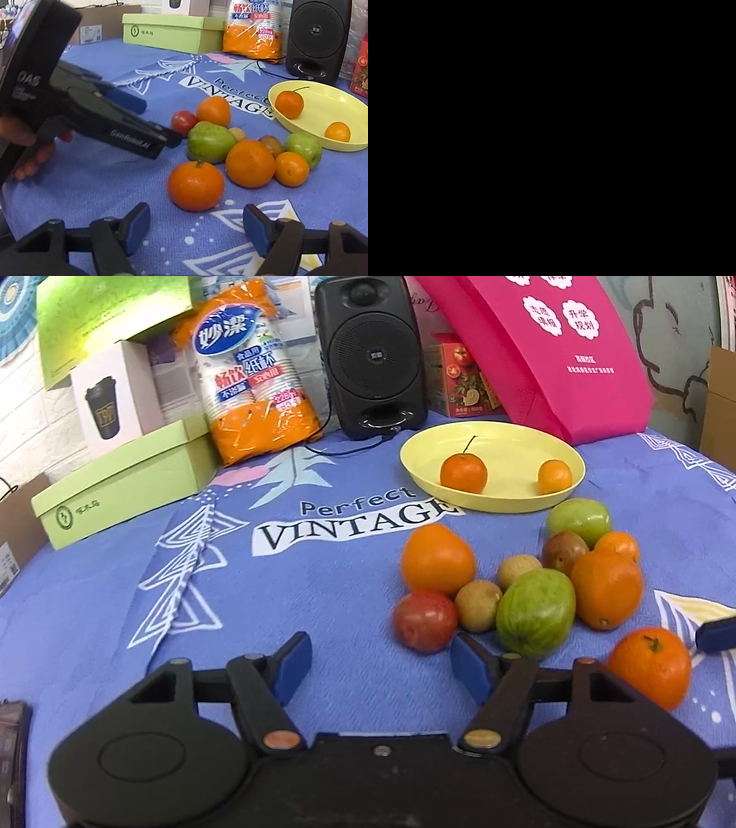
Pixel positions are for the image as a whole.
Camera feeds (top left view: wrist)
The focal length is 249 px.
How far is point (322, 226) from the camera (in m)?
0.169
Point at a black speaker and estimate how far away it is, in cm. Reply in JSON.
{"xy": [318, 30], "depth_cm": 40.8}
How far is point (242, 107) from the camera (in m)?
0.355
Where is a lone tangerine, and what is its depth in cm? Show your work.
Location: (195, 185)
Edges: (167, 186), (224, 186)
Apparent size = 224 - 167 = 57 px
Real size ≈ 4.1 cm
Distance from the camera = focal length × real size / apparent size = 249 × 4.1 / 57 = 17.9 cm
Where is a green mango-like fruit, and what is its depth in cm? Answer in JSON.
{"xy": [209, 141], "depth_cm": 22.4}
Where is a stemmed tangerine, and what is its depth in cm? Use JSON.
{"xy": [289, 104], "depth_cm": 31.5}
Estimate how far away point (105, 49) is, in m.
0.605
